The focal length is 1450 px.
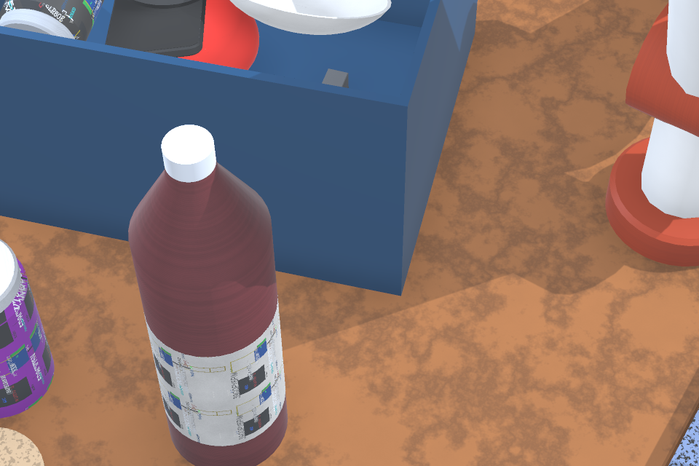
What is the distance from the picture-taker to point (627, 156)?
1179 mm

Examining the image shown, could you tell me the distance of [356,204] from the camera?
3.482ft

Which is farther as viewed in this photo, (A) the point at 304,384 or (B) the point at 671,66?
(A) the point at 304,384

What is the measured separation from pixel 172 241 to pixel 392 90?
0.460 meters

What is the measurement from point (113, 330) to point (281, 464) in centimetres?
17.8

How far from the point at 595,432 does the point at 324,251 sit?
9.71 inches

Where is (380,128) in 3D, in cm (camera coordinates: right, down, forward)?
(2.1, -7.1, 98.9)

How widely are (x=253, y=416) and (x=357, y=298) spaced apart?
17.7 centimetres

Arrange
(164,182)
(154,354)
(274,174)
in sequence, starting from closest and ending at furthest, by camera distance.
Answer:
1. (164,182)
2. (154,354)
3. (274,174)

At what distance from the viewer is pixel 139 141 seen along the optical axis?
3.501 ft

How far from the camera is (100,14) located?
1.331 m

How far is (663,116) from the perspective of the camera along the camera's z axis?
1.058m

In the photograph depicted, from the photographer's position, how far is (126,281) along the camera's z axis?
1150 mm

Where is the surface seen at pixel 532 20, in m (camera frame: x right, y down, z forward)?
(0.168, -0.195, 1.326)

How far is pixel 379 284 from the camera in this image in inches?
44.63

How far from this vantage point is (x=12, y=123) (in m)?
1.088

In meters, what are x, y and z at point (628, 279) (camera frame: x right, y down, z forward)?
(0.221, 0.037, 1.147)

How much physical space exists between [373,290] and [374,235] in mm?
72

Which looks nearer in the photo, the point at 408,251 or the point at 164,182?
the point at 164,182

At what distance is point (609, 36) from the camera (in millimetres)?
1312

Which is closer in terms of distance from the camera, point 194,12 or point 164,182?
point 164,182

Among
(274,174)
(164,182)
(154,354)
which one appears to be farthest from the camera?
(274,174)

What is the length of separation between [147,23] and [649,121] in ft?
1.429
